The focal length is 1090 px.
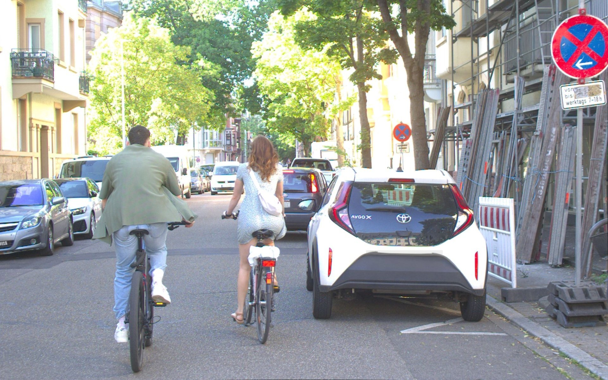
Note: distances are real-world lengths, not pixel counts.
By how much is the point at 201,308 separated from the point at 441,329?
2.92 m

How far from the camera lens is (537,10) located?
25356mm

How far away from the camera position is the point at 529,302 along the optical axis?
11882 mm

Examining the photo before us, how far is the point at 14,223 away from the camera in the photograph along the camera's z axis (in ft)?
63.0

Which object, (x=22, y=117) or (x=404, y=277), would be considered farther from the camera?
(x=22, y=117)

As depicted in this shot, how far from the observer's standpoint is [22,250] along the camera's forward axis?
62.7 ft

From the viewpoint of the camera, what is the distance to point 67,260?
63.0 ft

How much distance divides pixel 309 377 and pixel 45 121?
32344mm

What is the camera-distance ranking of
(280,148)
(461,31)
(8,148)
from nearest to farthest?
1. (280,148)
2. (461,31)
3. (8,148)

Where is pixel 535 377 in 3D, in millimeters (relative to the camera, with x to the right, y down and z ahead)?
(1770, 1439, 8207)

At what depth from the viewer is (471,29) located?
3289 cm

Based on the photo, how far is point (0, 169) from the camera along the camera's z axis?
33.0 metres

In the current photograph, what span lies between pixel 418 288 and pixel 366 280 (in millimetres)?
496

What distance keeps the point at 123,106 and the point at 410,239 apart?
5843cm

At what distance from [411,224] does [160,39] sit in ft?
193

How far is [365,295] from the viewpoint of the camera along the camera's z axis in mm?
10865

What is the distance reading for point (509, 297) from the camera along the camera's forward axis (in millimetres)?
12611

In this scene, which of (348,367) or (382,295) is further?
(382,295)

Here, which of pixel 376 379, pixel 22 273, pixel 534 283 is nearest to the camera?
pixel 376 379

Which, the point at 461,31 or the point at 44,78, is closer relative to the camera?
the point at 461,31

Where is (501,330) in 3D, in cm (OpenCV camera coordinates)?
(195, 140, 1060)

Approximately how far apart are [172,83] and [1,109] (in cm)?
3289

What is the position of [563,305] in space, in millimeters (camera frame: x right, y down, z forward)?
(2485, 1128, 10297)
